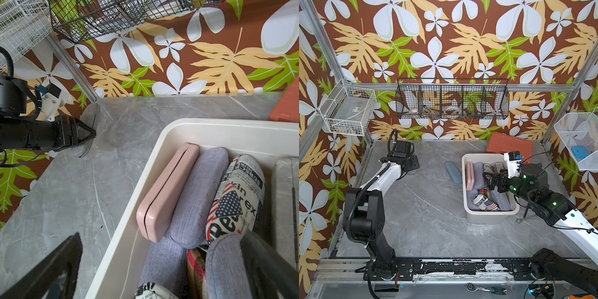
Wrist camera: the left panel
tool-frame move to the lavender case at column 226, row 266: 6.3 centimetres to the right; 7.0 centimetres down; 3.0 centimetres forward.
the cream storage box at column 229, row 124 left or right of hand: Right.
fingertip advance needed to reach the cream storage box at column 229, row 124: 18.3 centimetres.
